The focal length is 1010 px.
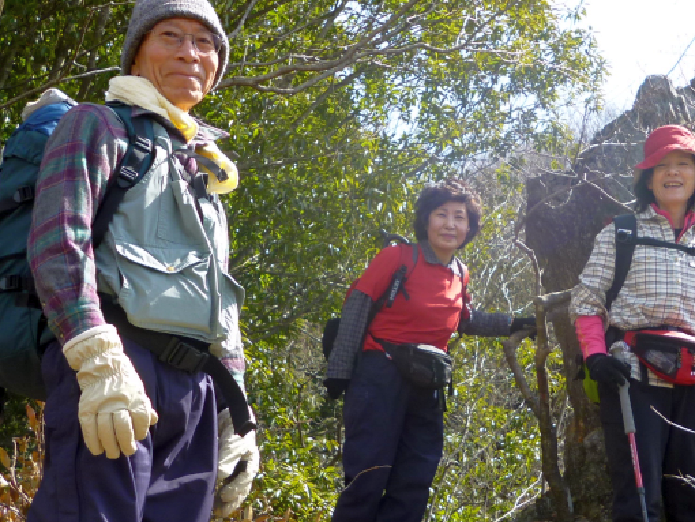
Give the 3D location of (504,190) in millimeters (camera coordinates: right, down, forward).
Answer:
(1715, -769, 10933)

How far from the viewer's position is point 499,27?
7.91 m

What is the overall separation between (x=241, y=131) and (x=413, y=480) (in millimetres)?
3505

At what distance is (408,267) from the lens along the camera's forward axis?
5.02m

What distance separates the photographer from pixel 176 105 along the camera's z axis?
287 cm

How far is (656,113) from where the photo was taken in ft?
20.7

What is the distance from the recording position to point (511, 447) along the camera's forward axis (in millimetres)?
9746

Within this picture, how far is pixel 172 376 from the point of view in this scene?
99.1 inches

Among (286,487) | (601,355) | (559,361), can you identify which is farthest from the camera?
(559,361)

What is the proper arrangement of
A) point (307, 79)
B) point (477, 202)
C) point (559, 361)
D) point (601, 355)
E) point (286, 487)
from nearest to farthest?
point (601, 355), point (477, 202), point (286, 487), point (307, 79), point (559, 361)

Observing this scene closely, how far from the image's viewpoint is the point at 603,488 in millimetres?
5801

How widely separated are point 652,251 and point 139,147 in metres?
2.74

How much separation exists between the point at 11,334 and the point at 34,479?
126cm

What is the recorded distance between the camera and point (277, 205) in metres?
7.70

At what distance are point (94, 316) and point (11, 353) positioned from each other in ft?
1.00

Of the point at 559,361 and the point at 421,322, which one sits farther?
the point at 559,361

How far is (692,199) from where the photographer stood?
4739mm

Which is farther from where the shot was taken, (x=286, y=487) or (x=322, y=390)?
(x=322, y=390)

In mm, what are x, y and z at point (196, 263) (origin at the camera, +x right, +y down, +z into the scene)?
(-380, 8, 2595)

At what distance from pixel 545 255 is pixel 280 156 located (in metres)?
2.42

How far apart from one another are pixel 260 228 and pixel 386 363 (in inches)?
120

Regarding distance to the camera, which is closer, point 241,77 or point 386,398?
point 386,398

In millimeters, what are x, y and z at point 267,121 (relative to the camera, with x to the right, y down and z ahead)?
(-605, -1064, 7832)
